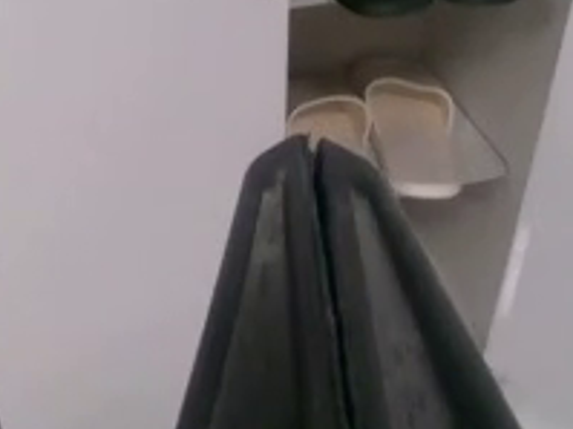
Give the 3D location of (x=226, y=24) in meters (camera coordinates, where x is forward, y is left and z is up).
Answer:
(0.556, 0.037, 0.112)

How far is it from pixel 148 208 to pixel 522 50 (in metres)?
0.320

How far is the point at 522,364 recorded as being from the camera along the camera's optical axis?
0.864 m

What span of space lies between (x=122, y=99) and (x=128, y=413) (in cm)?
30.0

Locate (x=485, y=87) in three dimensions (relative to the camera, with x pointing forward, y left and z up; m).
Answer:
(0.806, -0.167, 0.107)

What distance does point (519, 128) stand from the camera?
0.759m

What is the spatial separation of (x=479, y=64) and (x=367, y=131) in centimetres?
11.0

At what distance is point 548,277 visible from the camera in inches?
31.39

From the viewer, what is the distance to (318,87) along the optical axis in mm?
877

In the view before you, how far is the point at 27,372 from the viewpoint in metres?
0.692

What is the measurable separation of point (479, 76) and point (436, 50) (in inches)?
3.37

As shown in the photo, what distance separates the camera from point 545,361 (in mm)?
850

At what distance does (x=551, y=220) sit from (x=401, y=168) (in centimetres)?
12.6

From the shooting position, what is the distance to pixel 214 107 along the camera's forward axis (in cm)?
59.1

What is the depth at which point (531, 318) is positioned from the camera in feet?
2.728

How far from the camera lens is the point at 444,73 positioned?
0.877m

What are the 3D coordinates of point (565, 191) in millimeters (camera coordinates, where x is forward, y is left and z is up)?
(743, -216, 18)
